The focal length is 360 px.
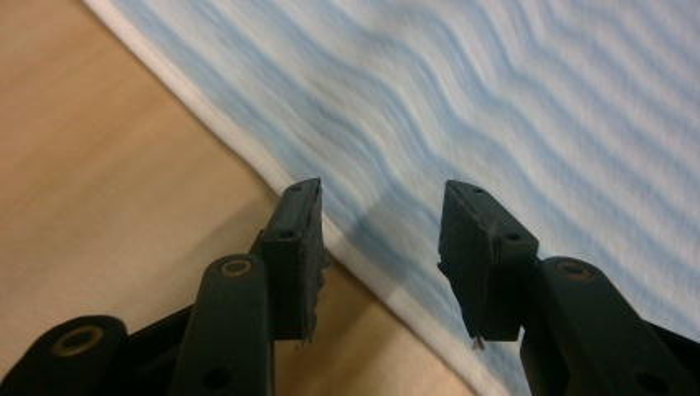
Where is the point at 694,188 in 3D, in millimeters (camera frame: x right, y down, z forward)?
(145, -4, 150)

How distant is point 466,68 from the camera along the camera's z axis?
0.154 metres

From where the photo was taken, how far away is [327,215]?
0.129 metres

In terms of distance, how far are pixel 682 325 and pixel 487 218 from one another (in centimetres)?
11.5

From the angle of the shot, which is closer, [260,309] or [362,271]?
[260,309]

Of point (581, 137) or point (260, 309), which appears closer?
point (260, 309)

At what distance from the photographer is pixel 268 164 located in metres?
0.132

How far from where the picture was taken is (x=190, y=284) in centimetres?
11.8

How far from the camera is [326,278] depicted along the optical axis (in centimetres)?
12.5

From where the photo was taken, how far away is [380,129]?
0.141 m

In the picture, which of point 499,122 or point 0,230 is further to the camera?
point 499,122

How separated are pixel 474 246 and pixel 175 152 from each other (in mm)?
107

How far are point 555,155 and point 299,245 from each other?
12.3 cm

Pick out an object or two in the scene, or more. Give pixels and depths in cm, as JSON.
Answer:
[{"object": "white hem", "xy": [388, 297], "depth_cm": 12.4}]

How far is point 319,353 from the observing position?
0.387 feet

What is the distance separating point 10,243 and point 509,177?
177mm

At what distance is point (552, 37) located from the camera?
6.48 inches

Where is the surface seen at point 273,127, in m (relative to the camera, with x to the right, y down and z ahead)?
(-0.029, -0.027, 0.136)
